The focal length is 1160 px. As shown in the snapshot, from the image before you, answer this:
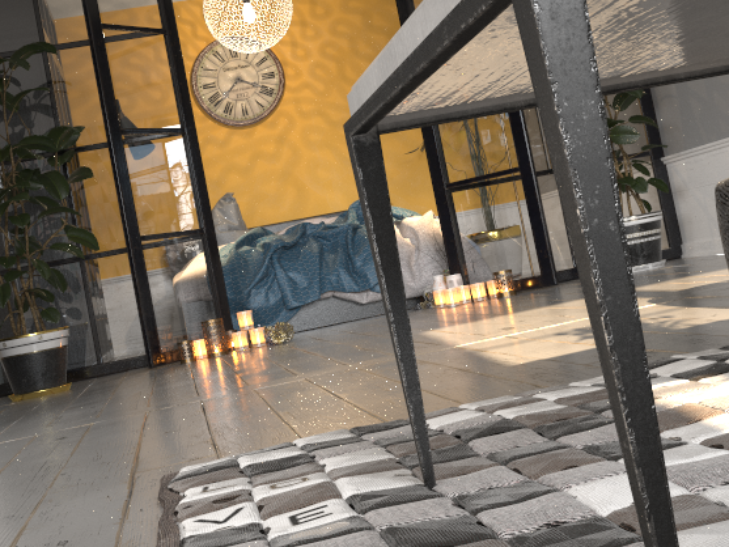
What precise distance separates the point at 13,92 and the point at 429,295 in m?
2.56

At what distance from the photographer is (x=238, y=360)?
5136 millimetres

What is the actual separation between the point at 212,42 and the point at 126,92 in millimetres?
3150

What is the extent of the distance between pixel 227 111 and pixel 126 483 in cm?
713

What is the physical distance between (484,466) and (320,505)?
21 centimetres

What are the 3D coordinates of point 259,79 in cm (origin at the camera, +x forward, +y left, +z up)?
(901, 82, 153)

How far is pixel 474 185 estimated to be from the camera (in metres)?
6.40

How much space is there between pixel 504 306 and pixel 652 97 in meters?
2.17

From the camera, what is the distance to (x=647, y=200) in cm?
674

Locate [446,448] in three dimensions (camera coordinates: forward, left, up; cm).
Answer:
(163, -11, -24)

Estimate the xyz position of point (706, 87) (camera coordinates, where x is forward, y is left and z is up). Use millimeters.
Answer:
(6092, -1817, 992)

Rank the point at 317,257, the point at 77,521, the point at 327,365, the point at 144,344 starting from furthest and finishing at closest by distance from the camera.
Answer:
the point at 317,257
the point at 144,344
the point at 327,365
the point at 77,521

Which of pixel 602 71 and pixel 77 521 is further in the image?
pixel 77 521

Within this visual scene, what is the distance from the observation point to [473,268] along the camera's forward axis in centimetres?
646

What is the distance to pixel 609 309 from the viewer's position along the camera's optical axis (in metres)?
0.70

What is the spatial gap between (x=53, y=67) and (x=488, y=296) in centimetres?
268

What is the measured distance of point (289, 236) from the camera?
706 centimetres

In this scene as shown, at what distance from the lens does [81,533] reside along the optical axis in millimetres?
1680

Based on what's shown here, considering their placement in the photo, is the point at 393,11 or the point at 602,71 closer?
the point at 602,71

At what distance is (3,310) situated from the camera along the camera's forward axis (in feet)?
20.1

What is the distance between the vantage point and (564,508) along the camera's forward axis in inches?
45.5

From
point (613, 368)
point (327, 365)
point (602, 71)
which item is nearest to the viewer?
point (613, 368)

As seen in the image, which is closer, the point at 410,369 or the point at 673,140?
the point at 410,369
